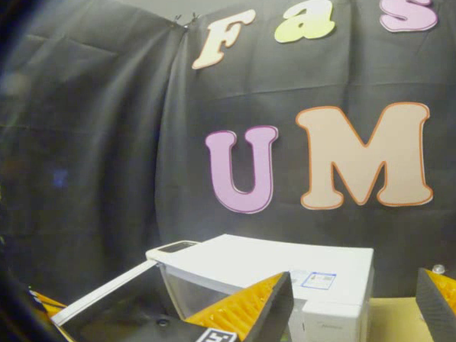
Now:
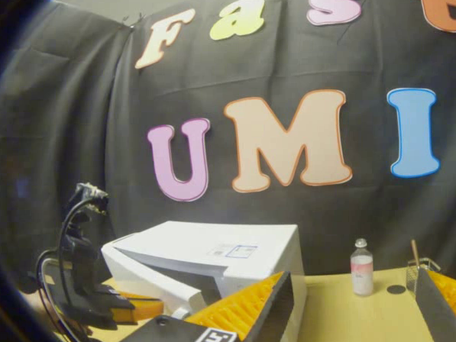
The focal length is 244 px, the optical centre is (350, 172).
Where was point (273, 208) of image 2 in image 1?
[343, 228]
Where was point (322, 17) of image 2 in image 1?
[397, 23]
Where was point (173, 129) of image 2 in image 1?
[236, 136]
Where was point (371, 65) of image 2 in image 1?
[454, 78]
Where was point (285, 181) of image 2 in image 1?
[360, 199]
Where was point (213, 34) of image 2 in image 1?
[278, 36]
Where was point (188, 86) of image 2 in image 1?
[253, 90]
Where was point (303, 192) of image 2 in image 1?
[378, 212]
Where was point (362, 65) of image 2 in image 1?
[444, 77]
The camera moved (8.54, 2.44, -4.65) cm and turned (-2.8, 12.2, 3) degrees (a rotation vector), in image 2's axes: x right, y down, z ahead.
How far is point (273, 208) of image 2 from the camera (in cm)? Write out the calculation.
In image 1: (343, 228)
Lens distortion: too large to triangulate
Estimated depth ≈ 70.6 cm
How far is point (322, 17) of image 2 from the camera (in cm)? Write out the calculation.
In image 1: (397, 23)
Lens distortion: too large to triangulate
Estimated depth ≈ 70.3 cm
